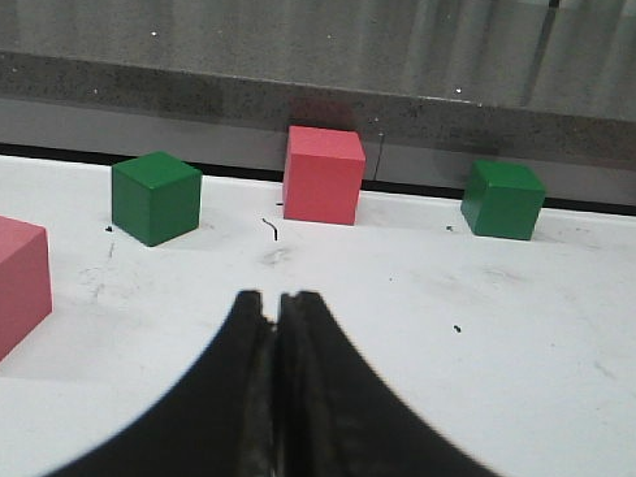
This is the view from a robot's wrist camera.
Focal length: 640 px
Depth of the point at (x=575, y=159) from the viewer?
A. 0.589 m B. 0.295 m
A
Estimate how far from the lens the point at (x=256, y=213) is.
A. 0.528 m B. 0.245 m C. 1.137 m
A
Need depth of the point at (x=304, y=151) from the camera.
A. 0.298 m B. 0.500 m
B
